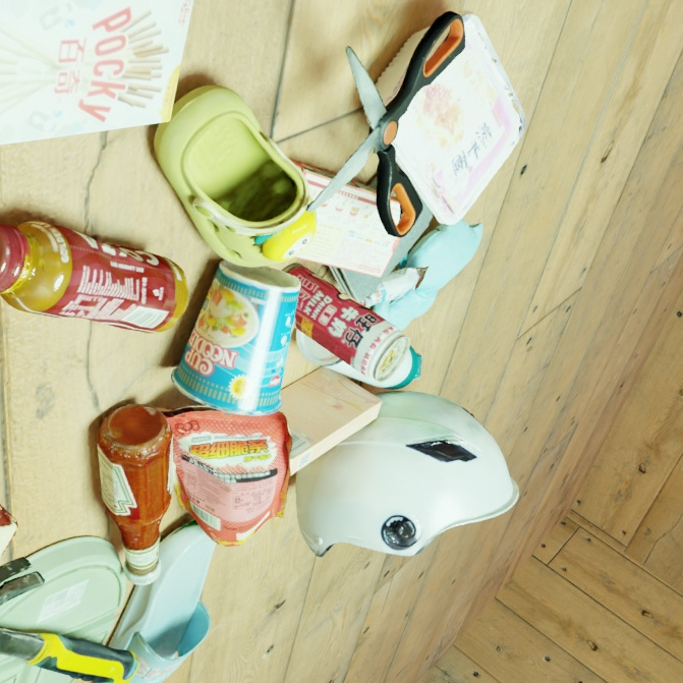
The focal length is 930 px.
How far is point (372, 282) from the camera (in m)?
0.919
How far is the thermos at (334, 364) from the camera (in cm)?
103.3
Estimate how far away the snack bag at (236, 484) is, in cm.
87.8
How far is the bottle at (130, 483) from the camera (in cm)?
82.1
